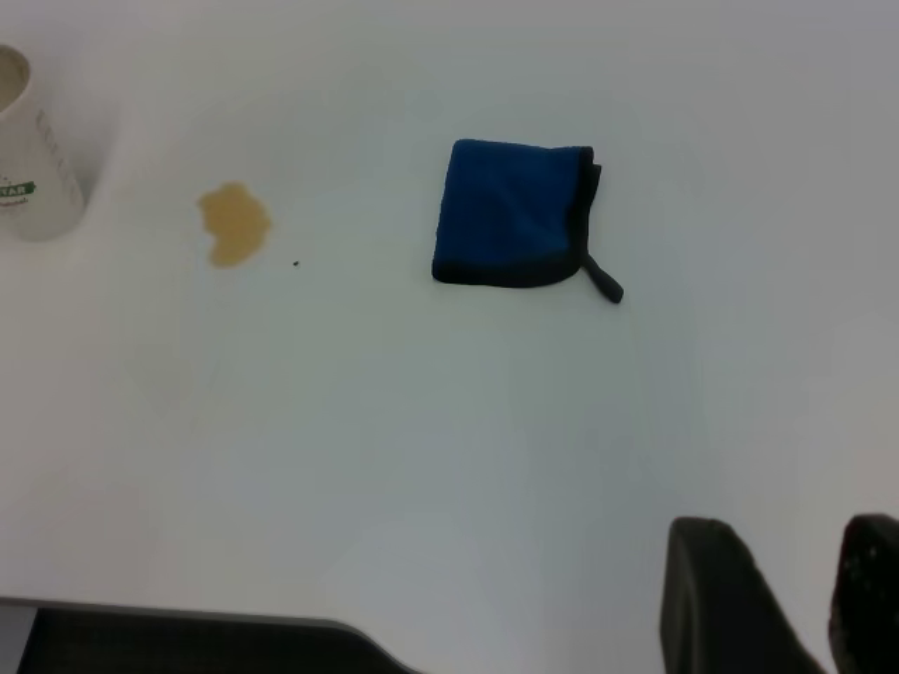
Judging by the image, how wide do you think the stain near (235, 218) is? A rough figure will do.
0.04 meters
